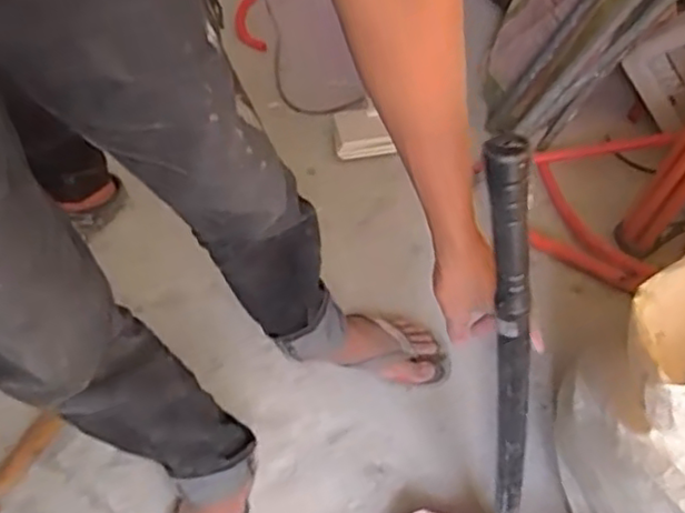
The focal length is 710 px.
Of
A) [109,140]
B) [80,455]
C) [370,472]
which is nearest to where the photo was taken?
[109,140]

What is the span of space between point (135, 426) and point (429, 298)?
0.555m

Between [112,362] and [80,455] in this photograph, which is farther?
[80,455]

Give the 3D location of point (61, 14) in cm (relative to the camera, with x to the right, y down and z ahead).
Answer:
(-19.2, -16.7, 52.3)

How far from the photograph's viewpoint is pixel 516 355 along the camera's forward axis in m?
0.569

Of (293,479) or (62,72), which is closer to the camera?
(62,72)

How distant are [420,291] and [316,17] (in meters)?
0.730

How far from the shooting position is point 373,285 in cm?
120.0

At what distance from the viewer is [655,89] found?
3.882 ft

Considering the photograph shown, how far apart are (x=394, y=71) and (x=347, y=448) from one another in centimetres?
65.6

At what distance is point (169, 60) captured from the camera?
58.1cm

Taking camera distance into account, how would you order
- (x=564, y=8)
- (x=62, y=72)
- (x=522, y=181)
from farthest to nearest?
1. (x=564, y=8)
2. (x=62, y=72)
3. (x=522, y=181)

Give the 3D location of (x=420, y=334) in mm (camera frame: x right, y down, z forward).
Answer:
(118, 117, 1043)

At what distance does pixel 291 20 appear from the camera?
1577mm

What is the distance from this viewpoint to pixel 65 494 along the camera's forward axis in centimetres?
98.2

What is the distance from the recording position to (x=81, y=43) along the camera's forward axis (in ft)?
1.775

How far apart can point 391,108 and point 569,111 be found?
0.741m

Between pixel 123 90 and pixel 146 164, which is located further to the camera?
pixel 146 164

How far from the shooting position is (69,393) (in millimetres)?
621

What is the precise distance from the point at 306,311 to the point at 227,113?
336 millimetres

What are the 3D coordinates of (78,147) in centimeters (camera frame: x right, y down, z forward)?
(-44.6, -18.5, 127.7)

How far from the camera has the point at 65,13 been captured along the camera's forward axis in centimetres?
52.4

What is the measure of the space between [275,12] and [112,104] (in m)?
1.092
